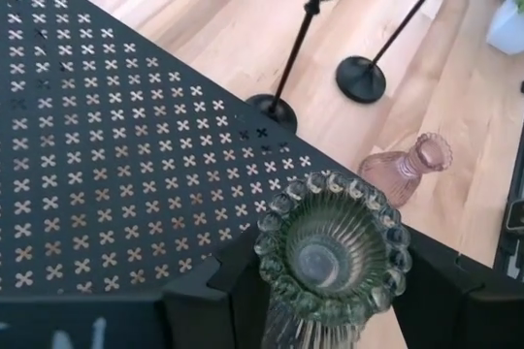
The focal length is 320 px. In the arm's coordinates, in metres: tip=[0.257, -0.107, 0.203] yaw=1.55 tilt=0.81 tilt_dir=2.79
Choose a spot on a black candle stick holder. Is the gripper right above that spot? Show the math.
Black candle stick holder: pixel (360, 77)
Where the gripper would land: (328, 232)
Gap right in the picture ≈ 0.132 m
Gap up in the picture ≈ 0.251 m
Picture right, in the arm's axes = (cos(yaw), sin(yaw)) = (cos(1.55), sin(1.55)) = (0.021, 1.000)
Picture up, in the arm's axes = (-sin(yaw), cos(yaw)) = (-1.000, 0.021)
Move = gap right × picture right + gap up × picture up = 0.132 × (0.021, 1.000) + 0.251 × (-1.000, 0.021) = (-0.248, 0.137) m
Goal = tip + move = (0.257, -0.107) + (-0.248, 0.137) = (0.009, 0.030) m
Distance to move = √((-0.248)² + 0.137²) = 0.283 m
Lined up (within 0.02 m)? 0.283 ≥ 0.02, so no
